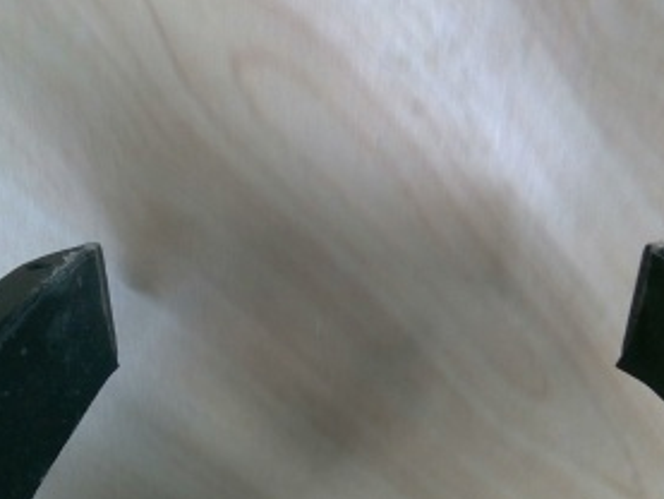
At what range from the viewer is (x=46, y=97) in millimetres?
92

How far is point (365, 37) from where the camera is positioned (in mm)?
94

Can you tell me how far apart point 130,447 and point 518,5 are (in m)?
0.119

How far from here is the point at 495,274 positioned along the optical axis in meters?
0.109

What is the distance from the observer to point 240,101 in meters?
0.095

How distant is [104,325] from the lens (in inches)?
3.14

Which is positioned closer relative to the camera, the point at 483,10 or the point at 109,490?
the point at 483,10

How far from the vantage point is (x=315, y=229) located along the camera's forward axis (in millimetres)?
103

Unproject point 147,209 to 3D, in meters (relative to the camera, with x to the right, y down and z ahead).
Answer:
(-0.035, -0.008, 0.099)

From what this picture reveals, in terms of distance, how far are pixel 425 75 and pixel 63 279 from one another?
0.229 ft

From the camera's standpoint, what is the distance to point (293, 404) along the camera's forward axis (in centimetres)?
11.4

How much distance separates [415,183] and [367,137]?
0.043 ft

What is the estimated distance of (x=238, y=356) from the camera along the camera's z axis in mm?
110

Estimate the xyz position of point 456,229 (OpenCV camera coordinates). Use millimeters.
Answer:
(25, -4, 105)

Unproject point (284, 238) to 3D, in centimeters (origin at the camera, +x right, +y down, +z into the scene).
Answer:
(-0.9, -0.2, 10.3)

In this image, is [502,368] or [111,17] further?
[502,368]

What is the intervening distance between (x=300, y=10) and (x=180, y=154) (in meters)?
0.034

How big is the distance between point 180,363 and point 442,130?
71 mm

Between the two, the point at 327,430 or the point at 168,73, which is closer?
the point at 168,73

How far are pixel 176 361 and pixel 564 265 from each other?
3.31 inches

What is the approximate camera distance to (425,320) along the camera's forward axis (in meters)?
0.110
